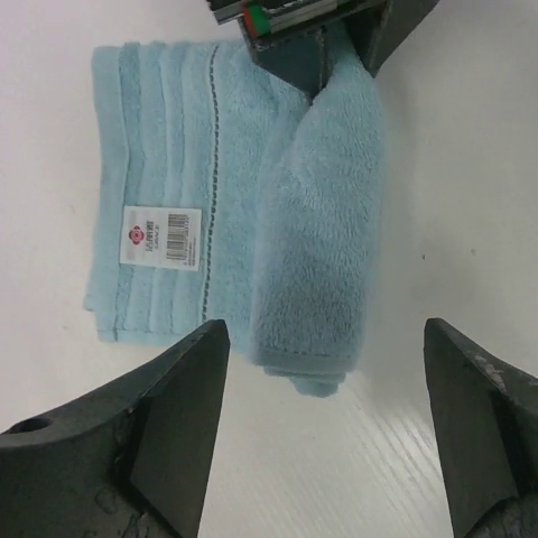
to reach the blue towel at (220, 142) do the jaws go right? Return a boolean.
false
I need the approach-axis distance from the fingertips to the blue towel.
12.0 centimeters
